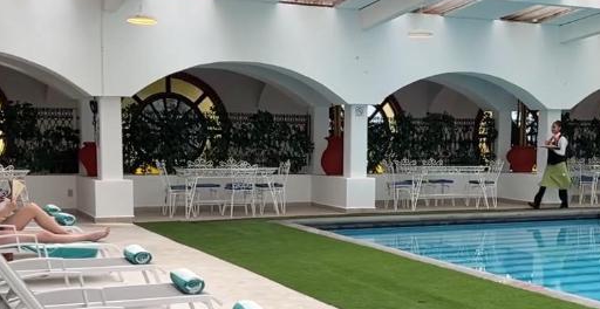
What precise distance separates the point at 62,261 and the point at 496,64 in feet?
38.5

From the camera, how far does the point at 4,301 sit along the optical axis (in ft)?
9.23

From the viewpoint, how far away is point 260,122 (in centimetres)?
1754

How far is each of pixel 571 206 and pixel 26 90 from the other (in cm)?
1116

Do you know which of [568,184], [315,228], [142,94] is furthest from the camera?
[142,94]

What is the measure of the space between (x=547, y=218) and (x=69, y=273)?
10464 millimetres

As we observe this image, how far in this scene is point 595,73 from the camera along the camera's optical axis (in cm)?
1782

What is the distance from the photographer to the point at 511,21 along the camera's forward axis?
1701 cm

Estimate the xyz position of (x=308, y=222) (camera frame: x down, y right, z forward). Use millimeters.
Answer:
(1098, 146, 13965)

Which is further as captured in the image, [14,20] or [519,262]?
[14,20]

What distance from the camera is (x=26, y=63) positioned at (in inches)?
570

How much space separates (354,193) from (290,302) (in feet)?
29.4

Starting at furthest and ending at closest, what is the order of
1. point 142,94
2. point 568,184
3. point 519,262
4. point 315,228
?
point 142,94 → point 568,184 → point 315,228 → point 519,262

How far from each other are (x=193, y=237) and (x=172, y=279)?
19.7ft

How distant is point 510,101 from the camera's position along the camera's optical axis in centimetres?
1880

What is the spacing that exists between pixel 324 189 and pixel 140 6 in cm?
516

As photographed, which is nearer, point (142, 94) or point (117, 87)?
point (117, 87)

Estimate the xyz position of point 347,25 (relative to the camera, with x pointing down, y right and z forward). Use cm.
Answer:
(-230, 86, 1572)

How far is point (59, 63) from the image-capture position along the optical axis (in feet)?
45.5

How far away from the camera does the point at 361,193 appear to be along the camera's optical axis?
1594cm

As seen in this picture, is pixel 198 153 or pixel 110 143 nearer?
pixel 110 143

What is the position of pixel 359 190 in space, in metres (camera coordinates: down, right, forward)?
(0.65, 1.09, 15.92)

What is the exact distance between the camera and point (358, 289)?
303 inches
